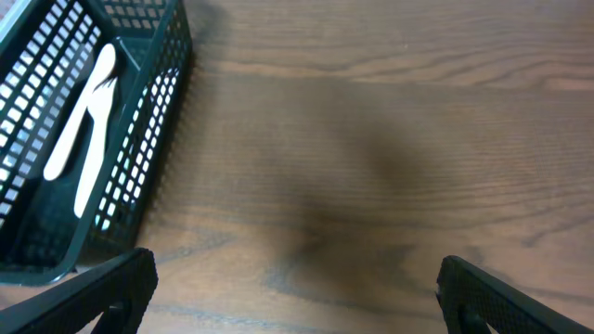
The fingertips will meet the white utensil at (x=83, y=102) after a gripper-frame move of 0.222 metres to the left, 0.002 metres up and 0.239 metres forward.
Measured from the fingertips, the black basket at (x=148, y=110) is 0.221 metres away.
